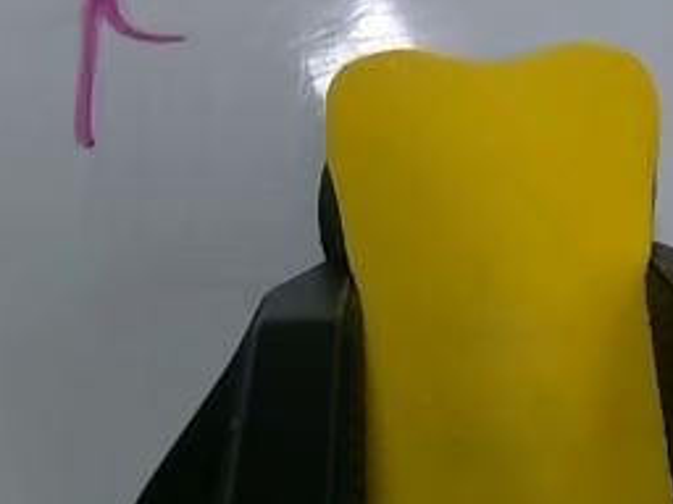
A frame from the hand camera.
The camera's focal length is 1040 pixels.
I want to know how far pixel (558, 56) is from the camera. Report lengths in centimetres. Answer in a sentence. Answer: It's 10.0cm away.
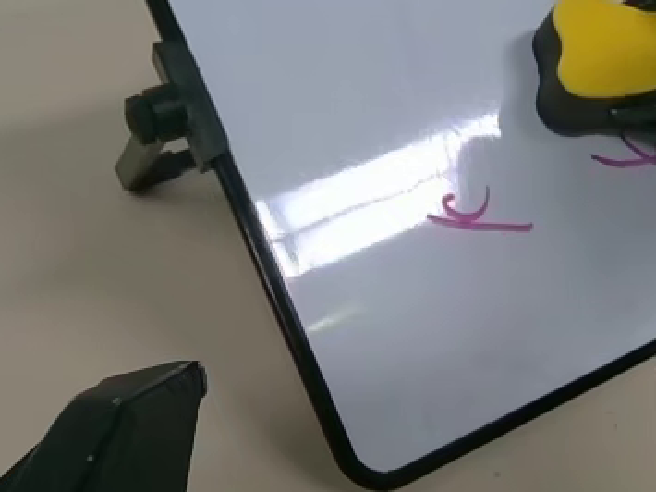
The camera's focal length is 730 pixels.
I want to know how far pixel (392, 346) is from the camera. Report lengths in centimetres. Answer in a sentence. Answer: It's 19.1cm away.
